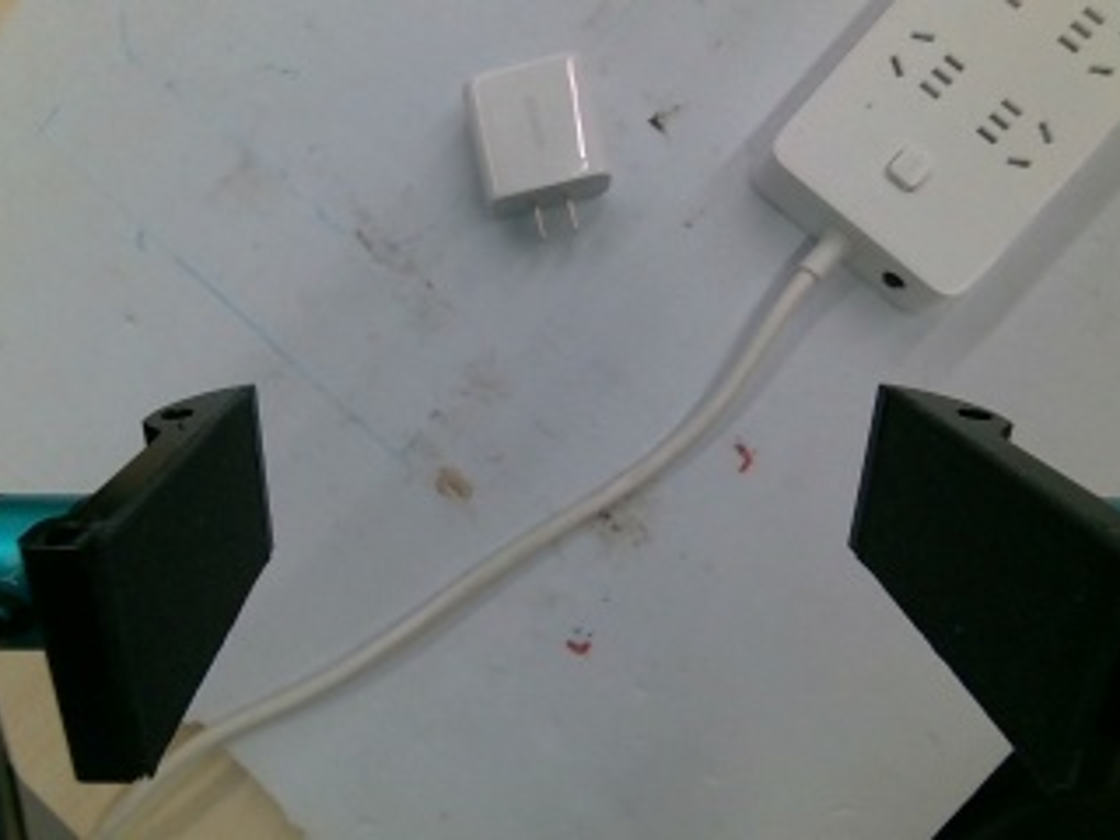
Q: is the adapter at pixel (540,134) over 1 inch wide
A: Yes
